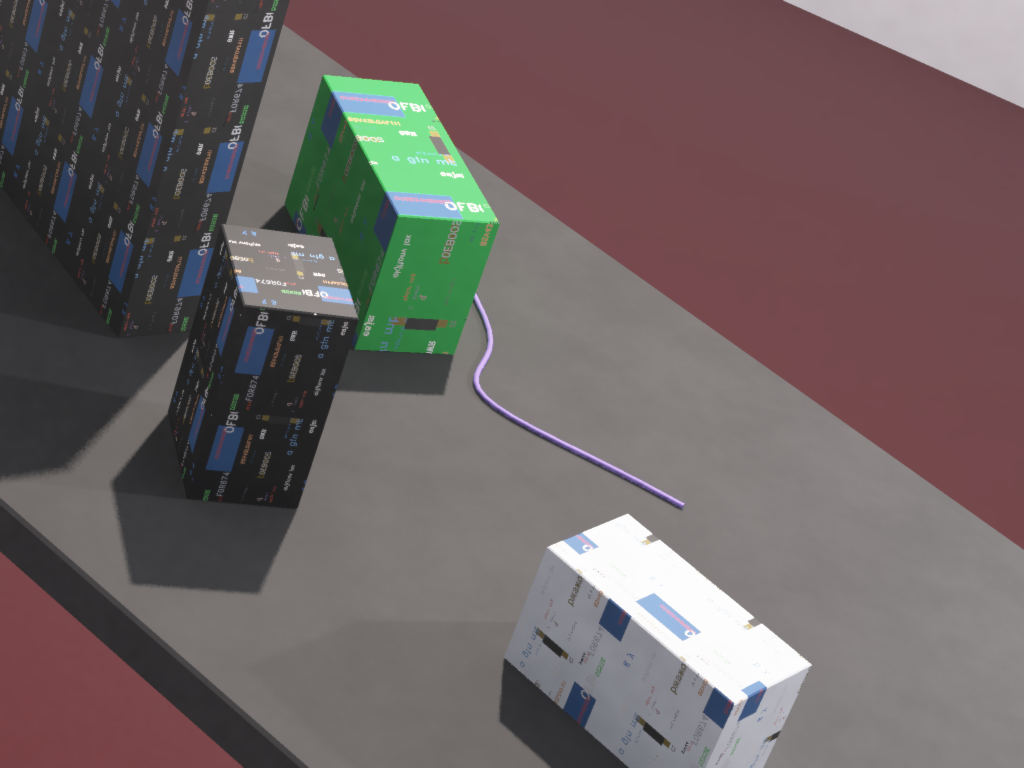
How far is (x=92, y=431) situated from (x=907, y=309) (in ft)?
8.24

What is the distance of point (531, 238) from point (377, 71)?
7.242 feet

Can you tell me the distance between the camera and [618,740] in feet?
4.50

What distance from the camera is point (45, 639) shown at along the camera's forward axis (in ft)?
8.90

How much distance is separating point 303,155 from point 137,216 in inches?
8.23

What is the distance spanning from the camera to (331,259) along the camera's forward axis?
143.9cm

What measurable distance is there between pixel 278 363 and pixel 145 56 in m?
0.21

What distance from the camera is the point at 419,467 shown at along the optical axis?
153.4 cm

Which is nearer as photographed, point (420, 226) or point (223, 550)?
point (223, 550)

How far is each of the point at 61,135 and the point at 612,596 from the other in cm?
46.1

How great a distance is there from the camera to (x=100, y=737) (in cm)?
262.1

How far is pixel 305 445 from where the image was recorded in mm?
1441

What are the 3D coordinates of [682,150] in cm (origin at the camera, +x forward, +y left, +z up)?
(404.6, -25.7, 35.2)

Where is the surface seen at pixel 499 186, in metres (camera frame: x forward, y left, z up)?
(1.836, 0.009, 0.135)

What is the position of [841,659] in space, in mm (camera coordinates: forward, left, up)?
(1505, -185, -155)

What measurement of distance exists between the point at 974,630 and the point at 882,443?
1.97m

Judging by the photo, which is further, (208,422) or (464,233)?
(464,233)

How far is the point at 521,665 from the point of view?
1.41 meters

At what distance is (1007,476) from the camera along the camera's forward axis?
3549mm

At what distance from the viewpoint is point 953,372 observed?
3736 mm

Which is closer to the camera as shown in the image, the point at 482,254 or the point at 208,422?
the point at 208,422
